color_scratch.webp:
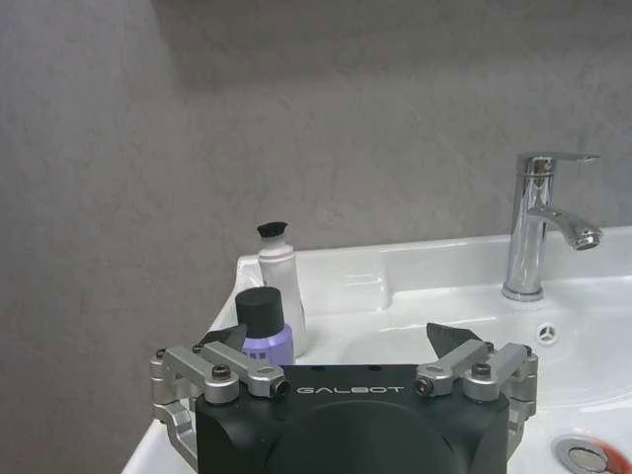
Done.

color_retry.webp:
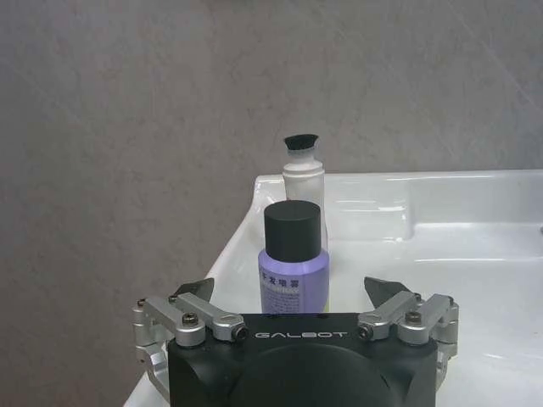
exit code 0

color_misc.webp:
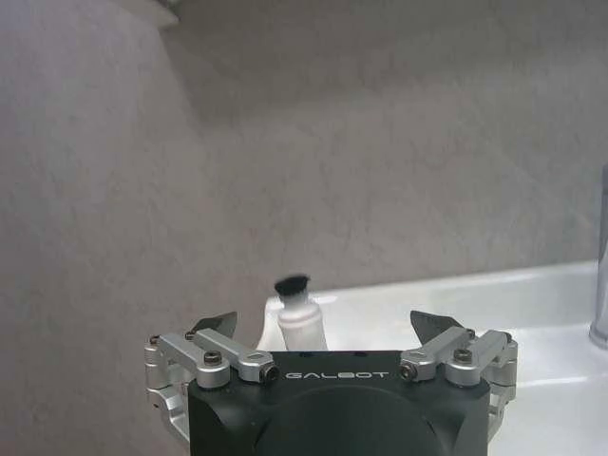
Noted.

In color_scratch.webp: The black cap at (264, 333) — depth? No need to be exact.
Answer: 27 centimeters
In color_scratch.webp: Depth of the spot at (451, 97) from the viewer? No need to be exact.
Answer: 51 centimeters
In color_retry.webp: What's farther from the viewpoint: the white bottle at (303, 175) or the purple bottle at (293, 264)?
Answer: the white bottle
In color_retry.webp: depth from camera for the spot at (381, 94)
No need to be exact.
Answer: 43 centimeters
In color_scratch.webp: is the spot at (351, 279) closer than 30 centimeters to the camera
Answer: no
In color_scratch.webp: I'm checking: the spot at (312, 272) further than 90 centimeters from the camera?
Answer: no
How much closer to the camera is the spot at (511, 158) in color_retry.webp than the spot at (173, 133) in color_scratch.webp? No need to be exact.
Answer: 10 centimeters
